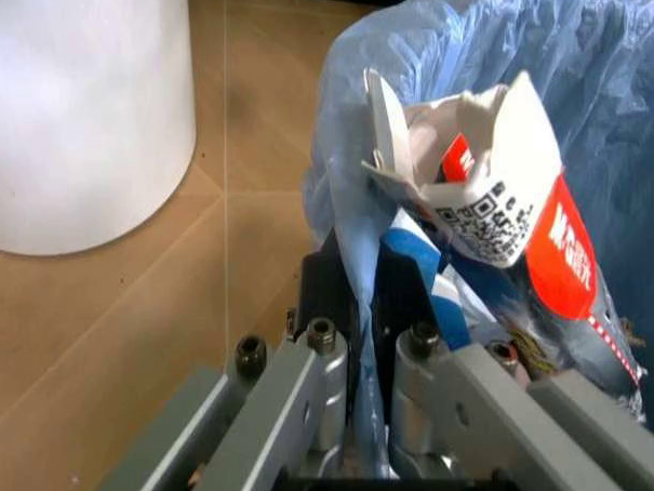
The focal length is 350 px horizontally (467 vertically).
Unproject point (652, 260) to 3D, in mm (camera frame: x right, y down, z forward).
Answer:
(174, 6, 187)

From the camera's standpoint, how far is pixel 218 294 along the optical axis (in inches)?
18.10

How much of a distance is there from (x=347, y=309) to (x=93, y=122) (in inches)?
13.93

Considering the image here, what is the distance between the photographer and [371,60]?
0.115 m

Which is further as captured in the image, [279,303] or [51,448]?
[279,303]

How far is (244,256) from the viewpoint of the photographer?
19.29 inches

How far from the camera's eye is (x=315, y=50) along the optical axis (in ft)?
2.352

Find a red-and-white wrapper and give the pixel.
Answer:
[499, 201]

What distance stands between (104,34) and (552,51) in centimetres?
33.6

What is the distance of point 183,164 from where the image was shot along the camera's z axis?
50.7 centimetres

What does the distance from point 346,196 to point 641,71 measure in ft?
0.483

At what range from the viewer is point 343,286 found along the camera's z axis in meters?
0.101

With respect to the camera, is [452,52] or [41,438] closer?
[452,52]

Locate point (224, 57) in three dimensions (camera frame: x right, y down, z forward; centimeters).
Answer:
(-19.3, -26.5, 65.6)

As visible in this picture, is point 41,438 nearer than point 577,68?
No

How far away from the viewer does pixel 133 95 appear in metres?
0.361

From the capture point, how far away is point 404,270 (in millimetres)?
106
